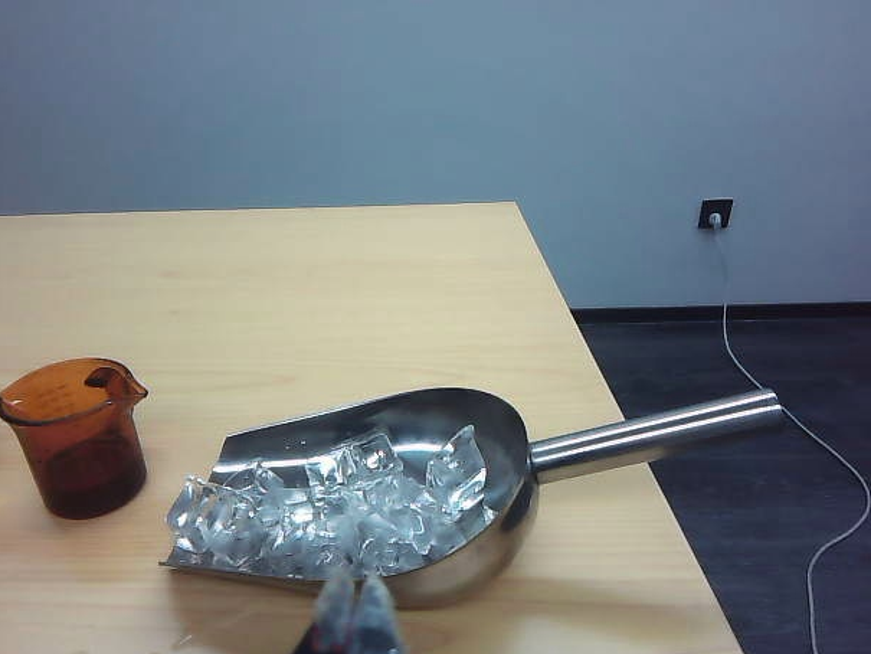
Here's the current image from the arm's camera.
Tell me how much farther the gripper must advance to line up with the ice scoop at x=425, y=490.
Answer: Approx. 160 mm
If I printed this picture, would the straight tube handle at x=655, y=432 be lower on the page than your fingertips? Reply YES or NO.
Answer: NO
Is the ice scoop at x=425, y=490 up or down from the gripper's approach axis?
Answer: Down
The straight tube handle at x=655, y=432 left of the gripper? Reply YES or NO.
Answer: NO
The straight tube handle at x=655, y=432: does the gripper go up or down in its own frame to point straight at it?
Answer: Down
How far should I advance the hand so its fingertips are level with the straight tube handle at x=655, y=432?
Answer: Approx. 153 mm
